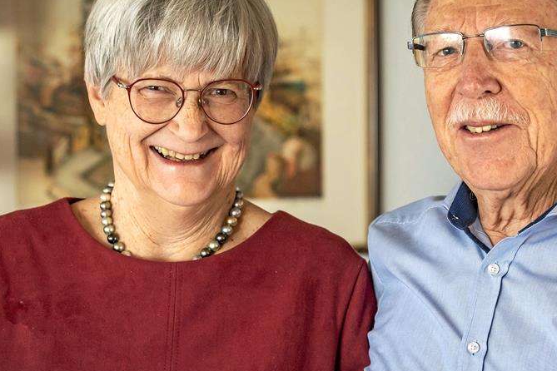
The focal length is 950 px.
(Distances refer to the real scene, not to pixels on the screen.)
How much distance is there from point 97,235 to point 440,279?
565mm

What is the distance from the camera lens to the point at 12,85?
3.11 meters

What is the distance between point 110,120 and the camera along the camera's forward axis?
152cm

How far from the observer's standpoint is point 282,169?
318 cm

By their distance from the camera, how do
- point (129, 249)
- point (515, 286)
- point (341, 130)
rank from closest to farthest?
point (515, 286) < point (129, 249) < point (341, 130)

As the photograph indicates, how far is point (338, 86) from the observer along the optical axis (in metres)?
3.16

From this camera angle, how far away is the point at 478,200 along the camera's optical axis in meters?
1.45

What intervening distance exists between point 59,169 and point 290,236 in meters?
1.73

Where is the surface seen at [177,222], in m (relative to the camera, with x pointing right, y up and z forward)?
(-0.16, -0.06, 1.53)

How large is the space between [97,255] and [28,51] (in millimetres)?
1757

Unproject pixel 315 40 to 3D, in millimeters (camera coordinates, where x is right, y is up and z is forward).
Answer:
(122, 483, 3152)

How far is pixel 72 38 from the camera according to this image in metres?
3.11

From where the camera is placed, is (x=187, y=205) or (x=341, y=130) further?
(x=341, y=130)

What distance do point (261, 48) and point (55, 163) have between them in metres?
1.75

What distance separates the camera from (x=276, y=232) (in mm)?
1565

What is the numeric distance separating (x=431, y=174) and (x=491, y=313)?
6.22ft

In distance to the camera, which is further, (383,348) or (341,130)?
(341,130)

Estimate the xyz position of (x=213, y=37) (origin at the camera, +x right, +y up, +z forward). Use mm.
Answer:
(-98, 225, 1452)

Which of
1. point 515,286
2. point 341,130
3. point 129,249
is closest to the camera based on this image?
point 515,286

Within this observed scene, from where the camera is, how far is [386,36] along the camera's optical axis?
3157 millimetres

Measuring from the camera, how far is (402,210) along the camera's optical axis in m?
1.63

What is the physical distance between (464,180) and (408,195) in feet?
5.82
